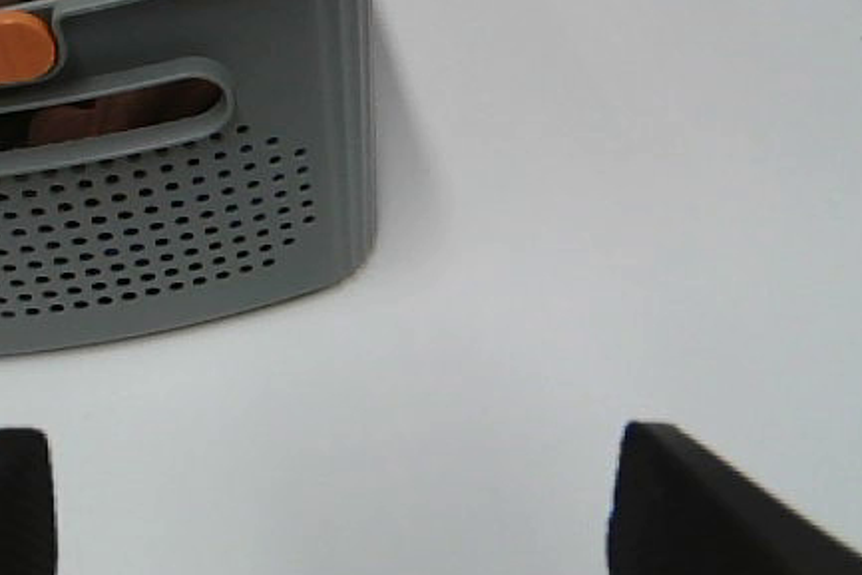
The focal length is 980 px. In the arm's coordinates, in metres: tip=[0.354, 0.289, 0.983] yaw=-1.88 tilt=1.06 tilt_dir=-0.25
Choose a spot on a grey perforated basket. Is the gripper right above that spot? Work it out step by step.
Grey perforated basket: at (138, 221)
Spot straight below the gripper: below the picture
Gap right in the picture ≈ -0.087 m
Gap up in the picture ≈ 0.198 m
Picture right, in the arm's axes = (cos(yaw), sin(yaw)) = (cos(-1.88), sin(-1.88)) = (-0.304, -0.953)
Picture up, in the arm's axes = (-sin(yaw), cos(yaw)) = (0.953, -0.304)
Move = gap right × picture right + gap up × picture up = -0.087 × (-0.304, -0.953) + 0.198 × (0.953, -0.304) = (0.215, 0.023) m
New position = tip + move = (0.354, 0.289) + (0.215, 0.023) = (0.569, 0.312) m
Distance to move = √(0.215² + 0.023²) = 0.216 m
Lined up (within 0.02 m)? 0.216 ≥ 0.02, so no
